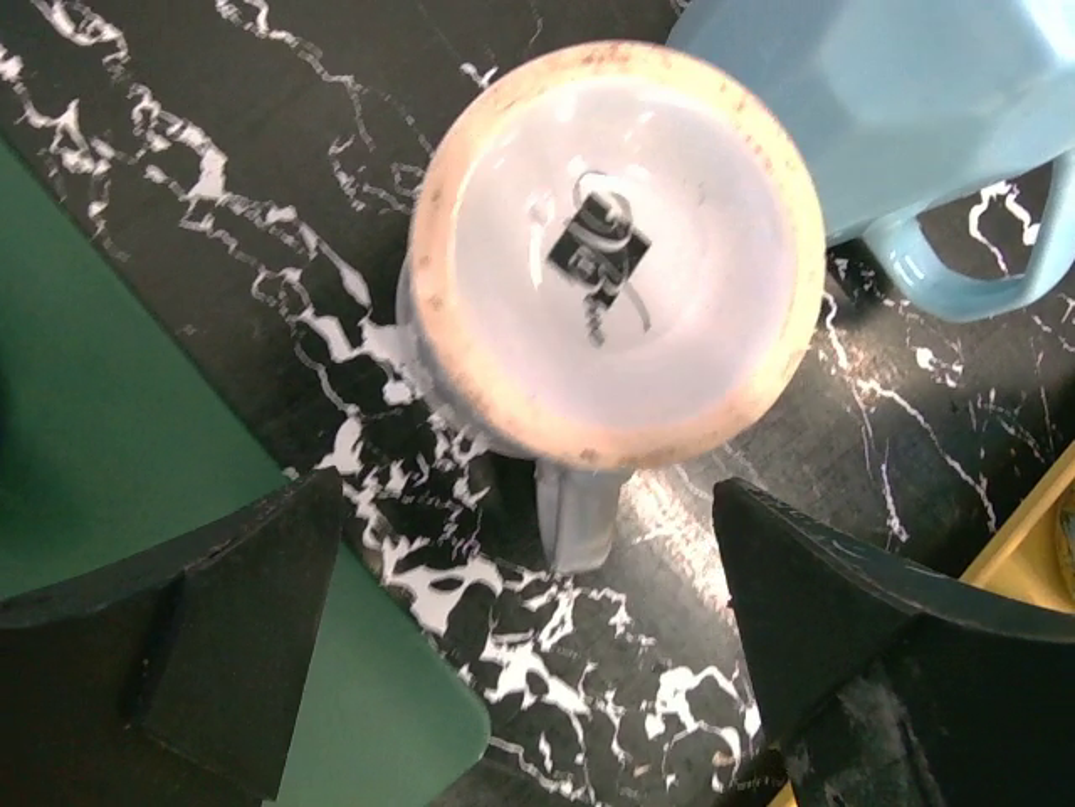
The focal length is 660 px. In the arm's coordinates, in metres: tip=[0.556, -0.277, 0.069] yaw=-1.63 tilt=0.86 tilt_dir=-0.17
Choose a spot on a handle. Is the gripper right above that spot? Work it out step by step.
Handle: pixel (949, 295)
Going straight down, the gripper lands at: (511, 471)
Offset right in the picture: about 0.123 m
Offset up in the picture: about 0.053 m
Picture right, in the arm's axes = (cos(yaw), sin(yaw)) = (cos(-1.63), sin(-1.63)) = (-0.059, -0.998)
Picture up, in the arm's axes = (-sin(yaw), cos(yaw)) = (0.998, -0.059)
Move = offset right * picture right + offset up * picture up = 0.123 * (-0.059, -0.998) + 0.053 * (0.998, -0.059) = (0.046, -0.126) m
New position = tip + move = (0.556, -0.277) + (0.046, -0.126) = (0.602, -0.403) m
Length of the move = sqrt(0.046^2 + (-0.126)^2) = 0.134 m
Lined up (within 0.02 m)? 0.134 >= 0.02, so no
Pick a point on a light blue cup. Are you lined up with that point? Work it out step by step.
Light blue cup: pixel (912, 101)
Going straight down, the gripper lands at: (511, 471)
Offset right in the picture: about 0.060 m
Offset up in the picture: about 0.075 m
Picture right, in the arm's axes = (cos(yaw), sin(yaw)) = (cos(-1.63), sin(-1.63)) = (-0.059, -0.998)
Picture up, in the arm's axes = (-sin(yaw), cos(yaw)) = (0.998, -0.059)
Move = offset right * picture right + offset up * picture up = 0.060 * (-0.059, -0.998) + 0.075 * (0.998, -0.059) = (0.071, -0.064) m
New position = tip + move = (0.556, -0.277) + (0.071, -0.064) = (0.627, -0.341) m
Length of the move = sqrt(0.071^2 + (-0.064)^2) = 0.096 m
Lined up (within 0.02 m)? 0.096 >= 0.02, so no
